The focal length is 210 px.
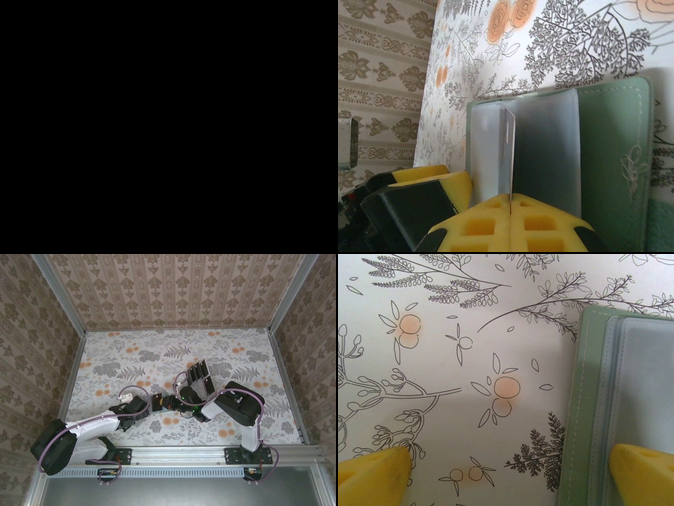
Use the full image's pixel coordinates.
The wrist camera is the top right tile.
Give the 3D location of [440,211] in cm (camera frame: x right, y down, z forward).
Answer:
(-4.6, 5.9, 14.0)

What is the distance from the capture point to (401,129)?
55.9 centimetres

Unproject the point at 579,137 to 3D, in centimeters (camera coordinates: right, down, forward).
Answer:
(3.3, 0.5, 9.3)

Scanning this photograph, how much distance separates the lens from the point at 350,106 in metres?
0.49

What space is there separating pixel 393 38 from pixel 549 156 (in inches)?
22.14

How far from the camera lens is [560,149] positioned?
93 millimetres

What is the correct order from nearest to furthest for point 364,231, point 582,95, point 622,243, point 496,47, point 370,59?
1. point 622,243
2. point 582,95
3. point 364,231
4. point 496,47
5. point 370,59

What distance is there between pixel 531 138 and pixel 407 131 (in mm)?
543

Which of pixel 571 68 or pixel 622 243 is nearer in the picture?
pixel 622 243

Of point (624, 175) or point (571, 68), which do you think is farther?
point (571, 68)

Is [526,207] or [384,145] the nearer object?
[526,207]

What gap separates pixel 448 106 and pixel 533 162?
0.22 meters

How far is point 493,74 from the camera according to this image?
18.3cm

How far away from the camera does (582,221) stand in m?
0.07

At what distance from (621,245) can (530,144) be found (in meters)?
0.06

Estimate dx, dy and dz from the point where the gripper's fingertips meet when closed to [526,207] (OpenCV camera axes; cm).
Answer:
(0.6, -0.5, -1.7)

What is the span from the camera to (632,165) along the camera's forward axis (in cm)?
7.5

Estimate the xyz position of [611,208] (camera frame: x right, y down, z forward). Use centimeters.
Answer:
(4.1, 3.2, 7.9)

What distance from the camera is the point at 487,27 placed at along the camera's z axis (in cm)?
20.7

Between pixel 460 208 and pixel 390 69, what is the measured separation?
19.63 inches

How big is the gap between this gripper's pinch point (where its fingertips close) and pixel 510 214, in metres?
0.02

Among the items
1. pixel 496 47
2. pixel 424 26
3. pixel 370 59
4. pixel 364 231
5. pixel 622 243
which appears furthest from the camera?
pixel 424 26

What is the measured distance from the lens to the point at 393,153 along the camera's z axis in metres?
0.56

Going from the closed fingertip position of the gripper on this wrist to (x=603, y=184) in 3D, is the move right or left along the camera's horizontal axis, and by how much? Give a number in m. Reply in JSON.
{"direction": "right", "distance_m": 0.038}

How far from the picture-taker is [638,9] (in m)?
0.08

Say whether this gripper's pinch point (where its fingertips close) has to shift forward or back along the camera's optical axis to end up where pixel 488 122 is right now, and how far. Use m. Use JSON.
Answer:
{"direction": "forward", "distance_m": 0.057}

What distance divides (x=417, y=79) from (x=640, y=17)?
56.5cm
